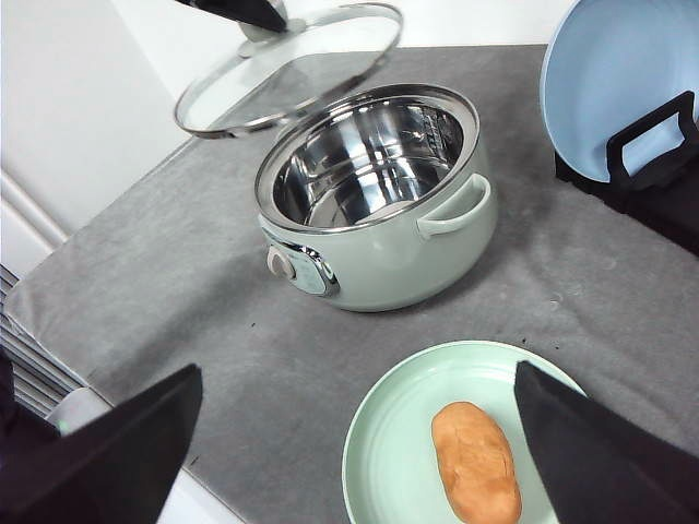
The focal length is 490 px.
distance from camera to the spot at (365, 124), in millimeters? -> 561 mm
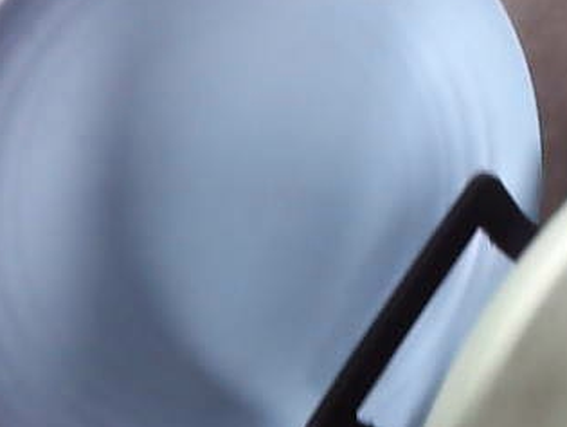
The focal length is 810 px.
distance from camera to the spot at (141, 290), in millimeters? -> 267 mm
